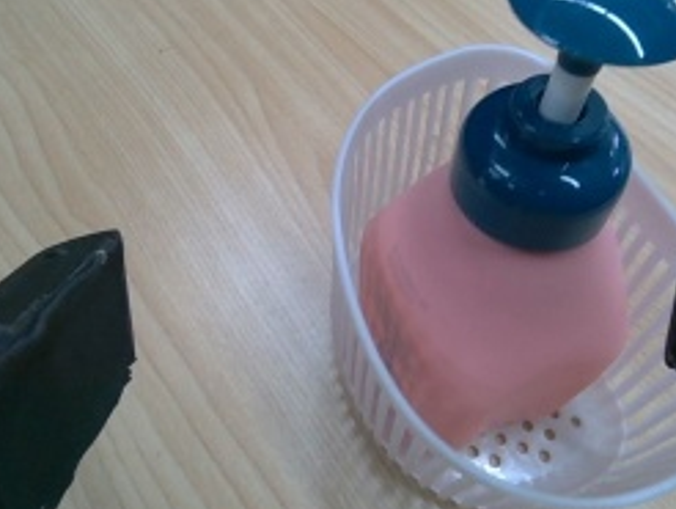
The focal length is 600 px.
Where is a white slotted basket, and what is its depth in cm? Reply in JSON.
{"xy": [627, 444], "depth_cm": 20.9}
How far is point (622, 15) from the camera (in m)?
0.101
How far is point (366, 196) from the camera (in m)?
0.207
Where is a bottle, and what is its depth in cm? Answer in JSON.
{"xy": [490, 257], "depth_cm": 13.9}
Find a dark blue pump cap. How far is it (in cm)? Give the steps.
Pixel: (537, 169)
Endpoints: (459, 137), (618, 190)
Size in pixels = √((618 - 459)² + (190 - 137)²) = 168 px
True size ≈ 3.5 cm
Depth = focal length × true size / size in pixels = 600 × 3.5 / 168 = 12.5 cm
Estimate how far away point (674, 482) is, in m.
0.128
